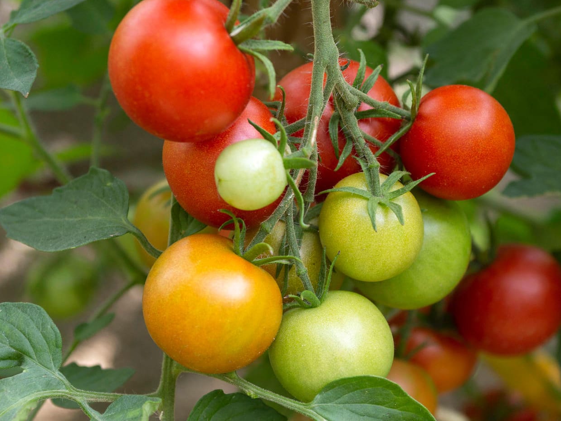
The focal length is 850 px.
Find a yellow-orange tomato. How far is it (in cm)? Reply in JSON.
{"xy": [211, 305], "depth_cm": 29.3}
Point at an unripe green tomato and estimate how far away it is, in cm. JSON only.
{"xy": [331, 344], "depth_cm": 31.0}
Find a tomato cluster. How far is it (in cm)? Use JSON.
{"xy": [343, 232], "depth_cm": 31.5}
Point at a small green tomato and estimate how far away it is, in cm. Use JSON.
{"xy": [250, 174], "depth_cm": 27.5}
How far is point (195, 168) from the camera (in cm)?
31.4
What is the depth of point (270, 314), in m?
0.30
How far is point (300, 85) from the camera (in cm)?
34.6
